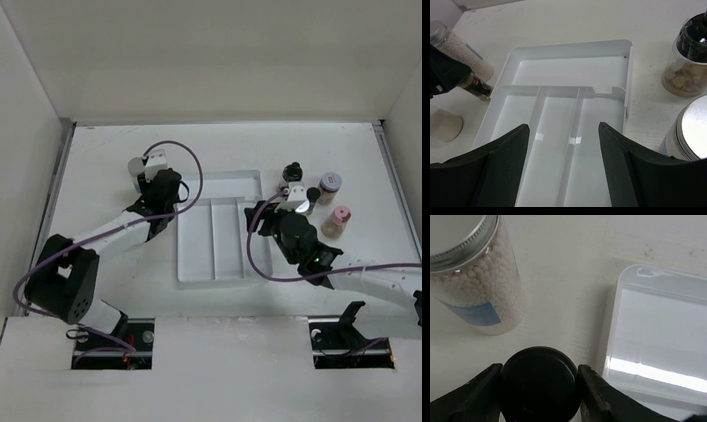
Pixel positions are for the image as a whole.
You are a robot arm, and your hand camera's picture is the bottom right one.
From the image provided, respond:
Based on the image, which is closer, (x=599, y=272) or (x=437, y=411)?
(x=437, y=411)

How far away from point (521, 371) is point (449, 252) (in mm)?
64

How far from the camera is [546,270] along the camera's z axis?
267mm

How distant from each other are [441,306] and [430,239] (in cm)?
15.9

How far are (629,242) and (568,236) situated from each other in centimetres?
6.1

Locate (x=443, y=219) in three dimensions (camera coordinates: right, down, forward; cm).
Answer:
(-5.1, -4.0, 11.0)

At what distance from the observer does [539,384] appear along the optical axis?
0.131 metres

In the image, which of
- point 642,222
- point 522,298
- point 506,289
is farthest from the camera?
point 642,222

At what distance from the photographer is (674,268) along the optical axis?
27.8 centimetres

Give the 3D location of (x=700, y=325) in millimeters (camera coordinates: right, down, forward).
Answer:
(123, 7, 262)

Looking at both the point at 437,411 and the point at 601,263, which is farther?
the point at 601,263

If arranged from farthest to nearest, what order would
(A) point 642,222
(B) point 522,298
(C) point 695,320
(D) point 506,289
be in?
(A) point 642,222 → (C) point 695,320 → (B) point 522,298 → (D) point 506,289

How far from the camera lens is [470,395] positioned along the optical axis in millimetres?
94

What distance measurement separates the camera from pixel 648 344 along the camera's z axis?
0.253 metres

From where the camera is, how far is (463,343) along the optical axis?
9.56 inches

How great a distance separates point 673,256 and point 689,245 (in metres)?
0.021

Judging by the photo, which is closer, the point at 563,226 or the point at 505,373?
the point at 505,373

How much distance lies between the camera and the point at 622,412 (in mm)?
80

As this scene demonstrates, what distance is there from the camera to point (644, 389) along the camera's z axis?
24.1 centimetres

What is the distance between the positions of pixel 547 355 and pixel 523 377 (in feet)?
0.053

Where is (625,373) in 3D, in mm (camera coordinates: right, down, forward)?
(51, 50, 245)

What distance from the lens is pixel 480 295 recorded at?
15.2 centimetres

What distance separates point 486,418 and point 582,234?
0.714 feet
